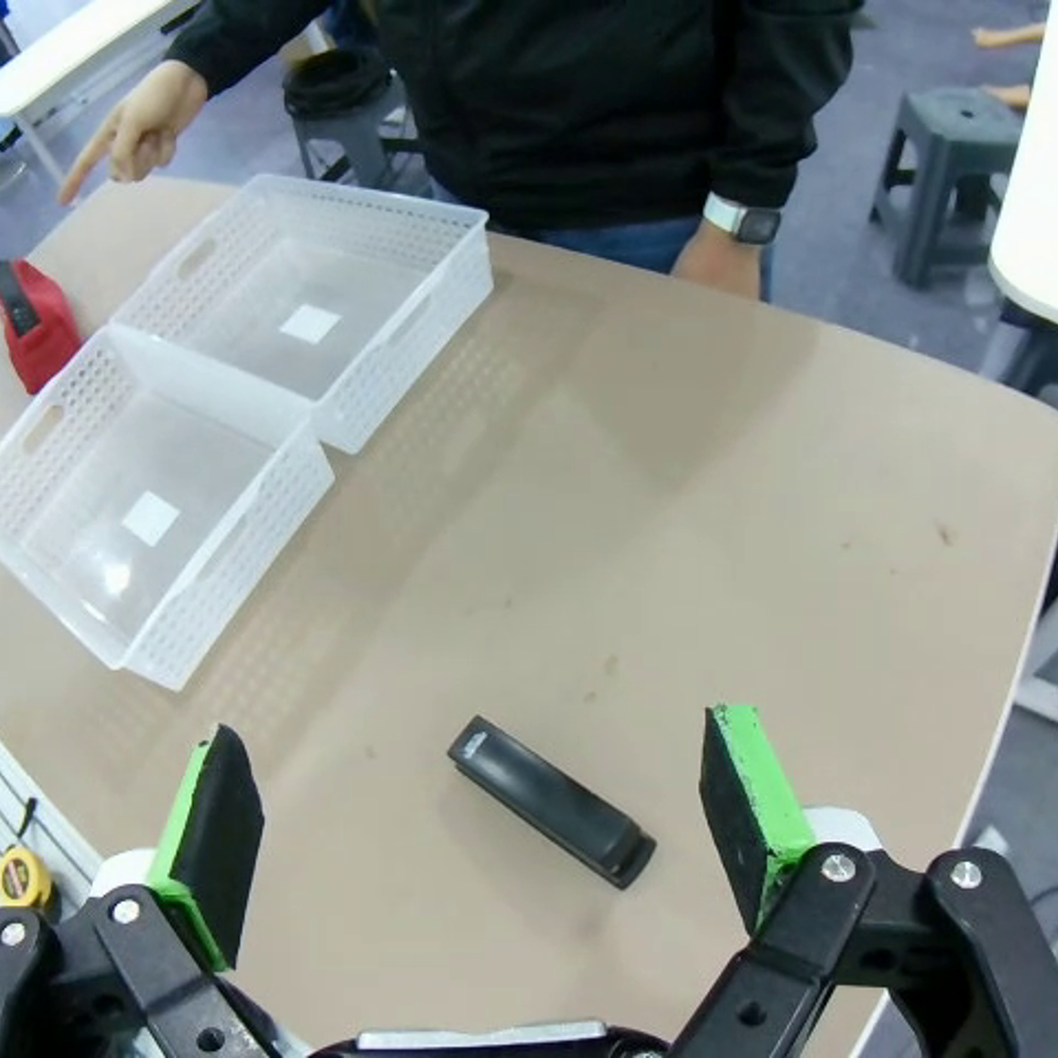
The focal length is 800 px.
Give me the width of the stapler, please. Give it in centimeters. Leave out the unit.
3.3
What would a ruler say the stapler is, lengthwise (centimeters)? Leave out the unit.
11.8
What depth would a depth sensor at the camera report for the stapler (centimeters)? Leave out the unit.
38.9
